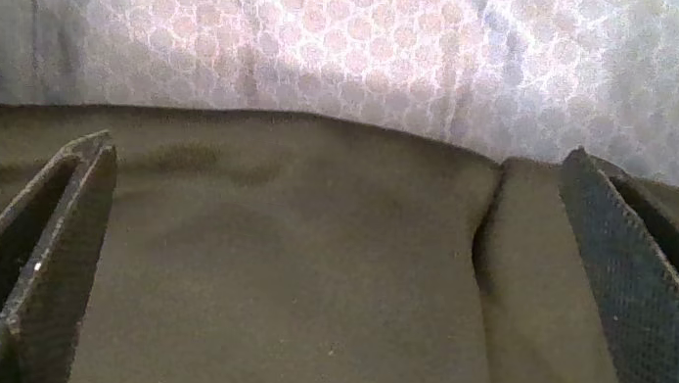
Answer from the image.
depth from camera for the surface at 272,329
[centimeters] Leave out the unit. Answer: 19
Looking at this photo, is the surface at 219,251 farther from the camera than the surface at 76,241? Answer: yes
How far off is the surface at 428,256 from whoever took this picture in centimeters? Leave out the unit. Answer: 18
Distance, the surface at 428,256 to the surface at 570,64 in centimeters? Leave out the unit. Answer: 7
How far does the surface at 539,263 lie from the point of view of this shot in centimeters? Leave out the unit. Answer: 18
